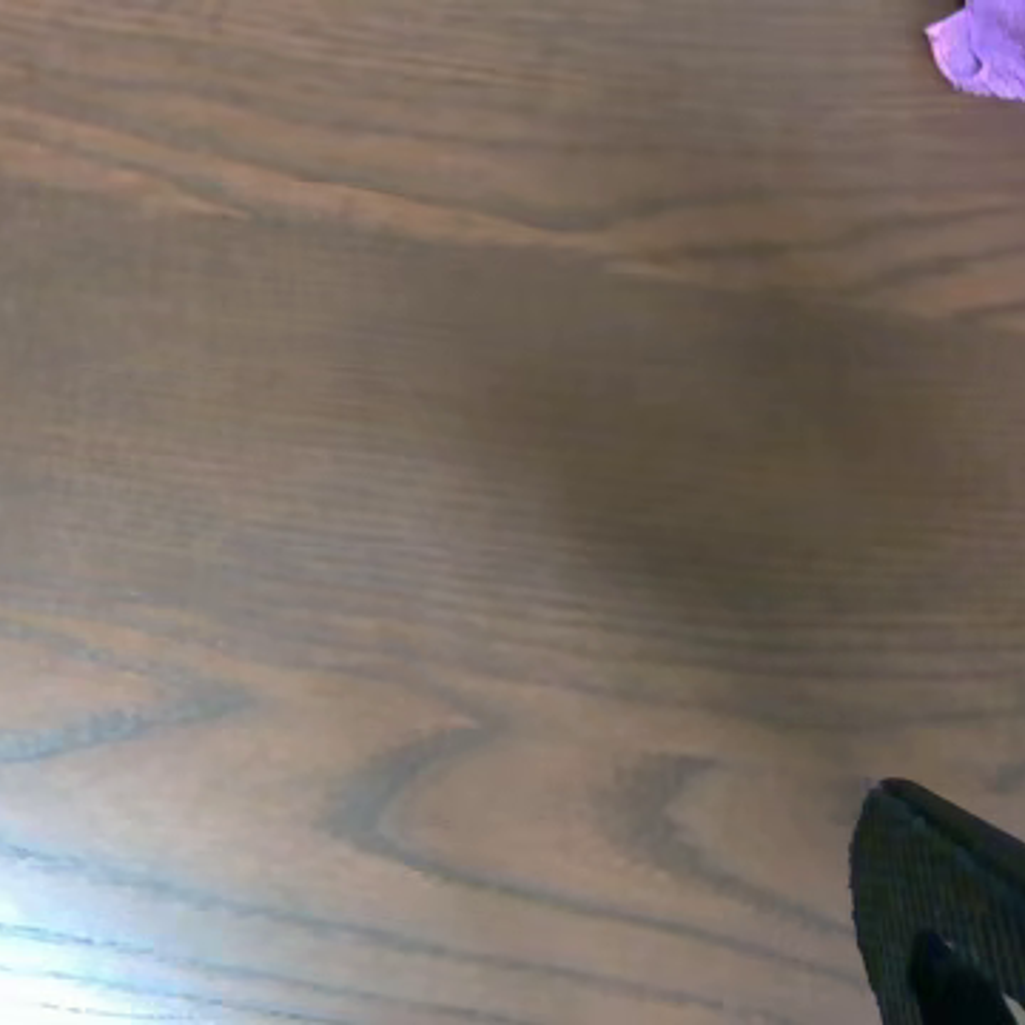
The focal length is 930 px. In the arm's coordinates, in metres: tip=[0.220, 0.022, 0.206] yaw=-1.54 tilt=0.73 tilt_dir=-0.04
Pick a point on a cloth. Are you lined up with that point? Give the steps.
Cloth: pixel (1015, 44)
Going straight down, the gripper lands at: (357, 809)
Gap right in the image ≈ 0.266 m
Gap up in the image ≈ 0.301 m
Image right, in the arm's axes = (cos(yaw), sin(yaw)) = (cos(-1.54), sin(-1.54)) = (0.031, -1.000)
Image up, in the arm's axes = (-sin(yaw), cos(yaw)) = (1.000, 0.031)
Move = gap right · image right + gap up · image up = 0.266 · (0.031, -1.000) + 0.301 · (1.000, 0.031) = (0.309, -0.257) m
Target = tip + move = (0.220, 0.022) + (0.309, -0.257) = (0.529, -0.235) m
Length of the move = √(0.309² + (-0.257)²) = 0.402 m
Lined up (within 0.02 m)? 0.402 ≥ 0.02, so no
